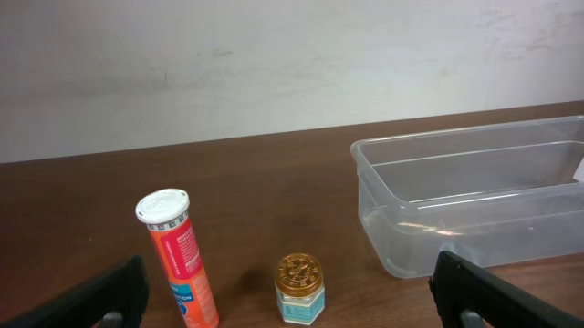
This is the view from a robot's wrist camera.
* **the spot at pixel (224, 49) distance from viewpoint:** 54 cm.
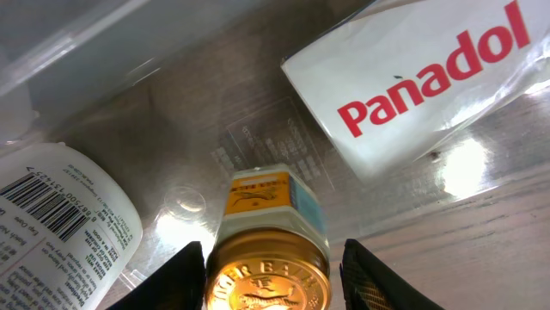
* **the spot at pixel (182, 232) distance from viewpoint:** 14 cm.
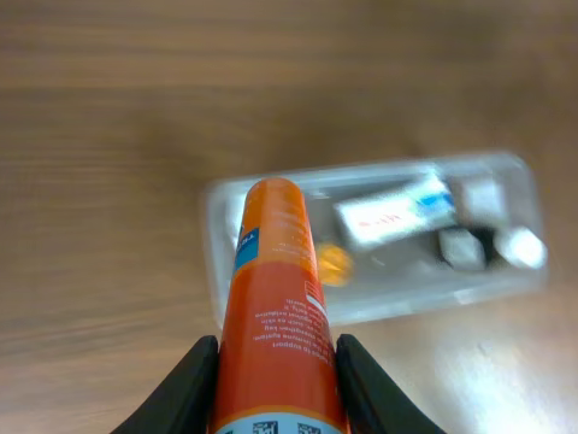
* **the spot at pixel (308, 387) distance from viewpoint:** 7 cm.
